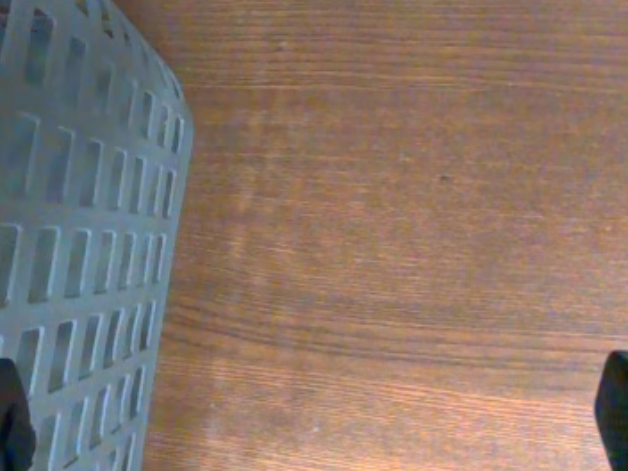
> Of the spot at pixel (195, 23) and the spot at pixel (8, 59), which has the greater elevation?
the spot at pixel (8, 59)
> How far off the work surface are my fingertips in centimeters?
about 25.7 cm
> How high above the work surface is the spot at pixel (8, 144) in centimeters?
about 19.5 cm
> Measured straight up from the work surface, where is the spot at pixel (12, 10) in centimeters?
about 20.5 cm
